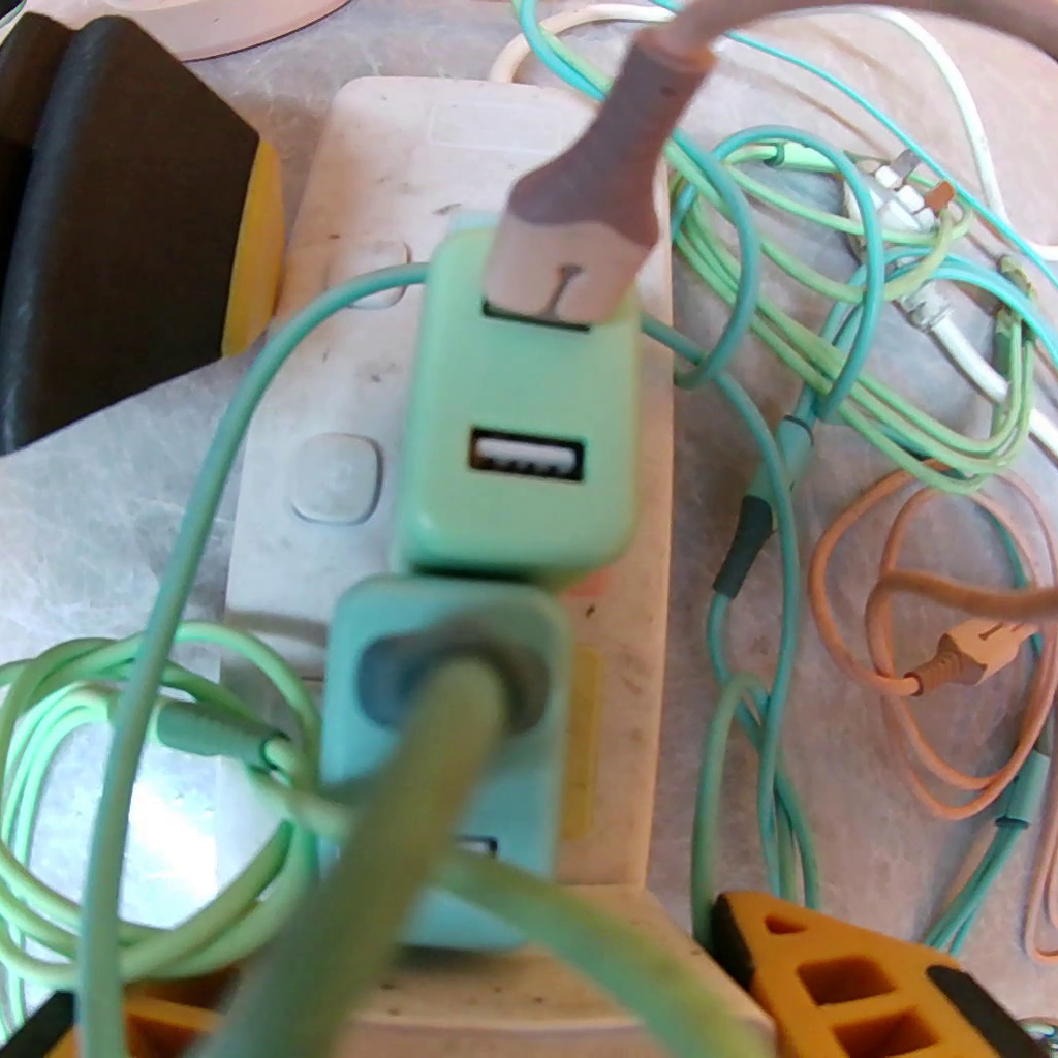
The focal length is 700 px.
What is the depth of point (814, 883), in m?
0.14
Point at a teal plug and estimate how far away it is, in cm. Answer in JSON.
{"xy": [523, 784], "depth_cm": 6.8}
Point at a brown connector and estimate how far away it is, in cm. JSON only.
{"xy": [579, 237], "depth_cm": 6.2}
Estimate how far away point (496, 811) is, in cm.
6.8
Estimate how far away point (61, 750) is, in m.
0.14
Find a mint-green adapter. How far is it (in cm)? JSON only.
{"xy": [515, 453], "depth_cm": 7.0}
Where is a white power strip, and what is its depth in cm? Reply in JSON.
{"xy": [371, 146], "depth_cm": 12.9}
